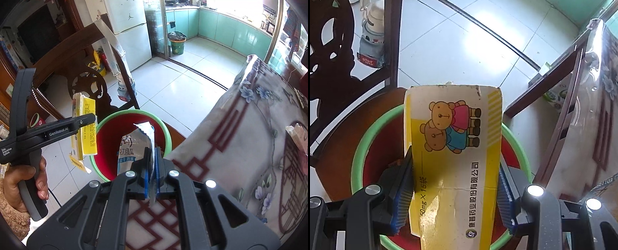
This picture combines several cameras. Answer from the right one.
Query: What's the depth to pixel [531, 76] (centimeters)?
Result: 136.0 cm
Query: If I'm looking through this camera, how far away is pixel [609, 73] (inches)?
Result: 15.2 in
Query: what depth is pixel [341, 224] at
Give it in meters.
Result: 0.064 m
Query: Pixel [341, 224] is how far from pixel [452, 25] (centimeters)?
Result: 143.3 cm
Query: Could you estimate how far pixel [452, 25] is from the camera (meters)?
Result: 1.296 m
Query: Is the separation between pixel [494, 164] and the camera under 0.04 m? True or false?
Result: False
